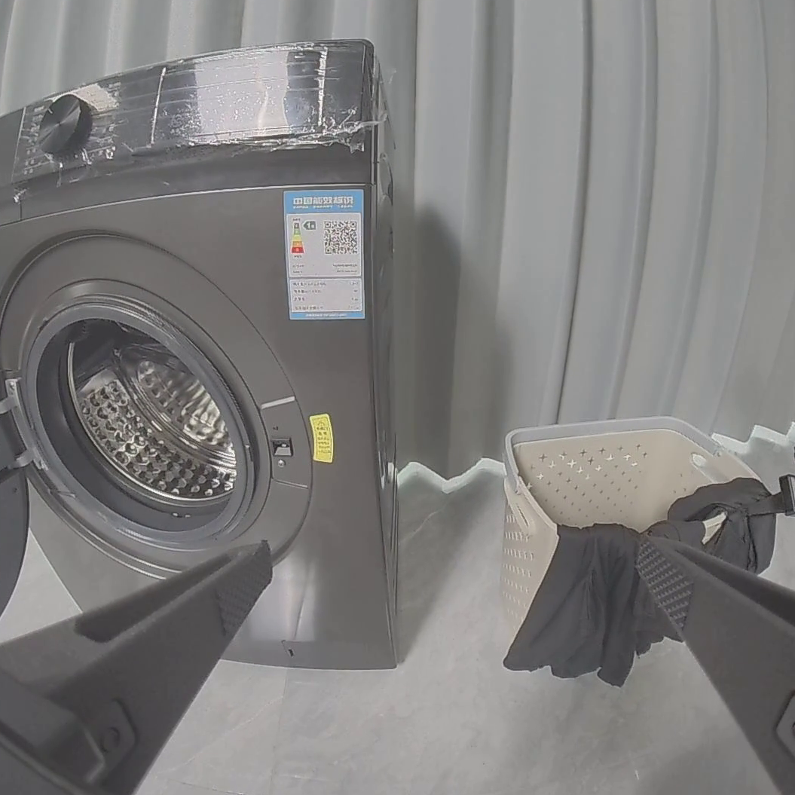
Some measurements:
Looking at the cream laundry basket at 590,474, would the blue-and-white rectangular sticker at 326,252 have to come closer to the camera or go farther from it to end up there?
Farther.
Which way, left or right, should the steel drum be dragged across the image to reach the blue-and-white rectangular sticker at 326,252?
Right.
Using the blue-and-white rectangular sticker at 326,252 as the origin, is the small yellow sticker at 322,437 up or down along the image's vertical axis?
Down.
To drag the washing machine at 174,224 across to the steel drum, does it go up or down in the image?
Down.
